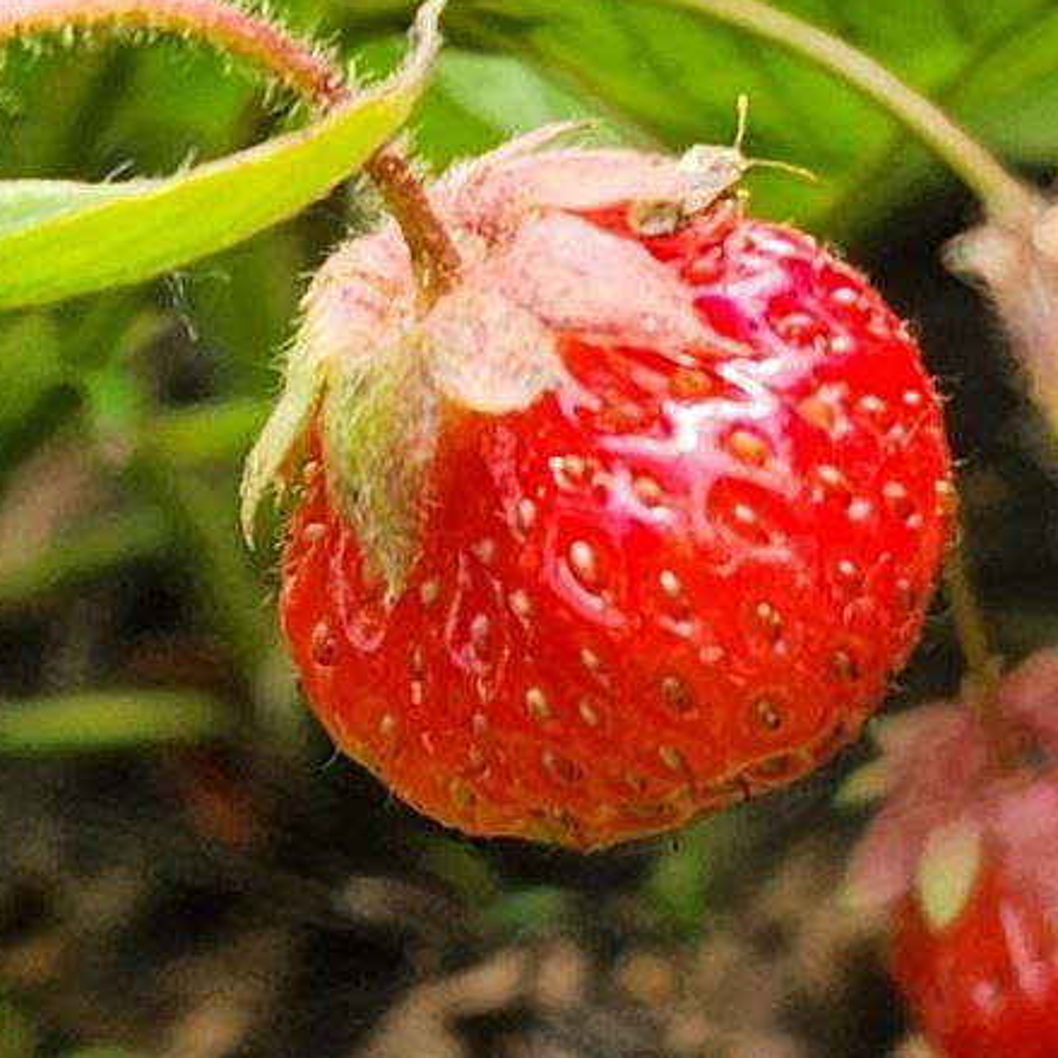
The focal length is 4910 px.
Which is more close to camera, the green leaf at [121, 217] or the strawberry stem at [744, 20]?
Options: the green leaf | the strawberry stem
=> the green leaf
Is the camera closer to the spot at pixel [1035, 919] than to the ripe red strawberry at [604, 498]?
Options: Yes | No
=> No
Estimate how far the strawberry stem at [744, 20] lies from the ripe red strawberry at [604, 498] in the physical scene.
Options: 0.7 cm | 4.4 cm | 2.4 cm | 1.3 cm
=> 2.4 cm
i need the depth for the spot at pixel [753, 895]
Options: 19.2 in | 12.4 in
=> 12.4 in
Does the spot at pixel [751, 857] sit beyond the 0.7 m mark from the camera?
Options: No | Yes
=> No
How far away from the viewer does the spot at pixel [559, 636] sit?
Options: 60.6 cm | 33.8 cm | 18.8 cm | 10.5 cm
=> 18.8 cm
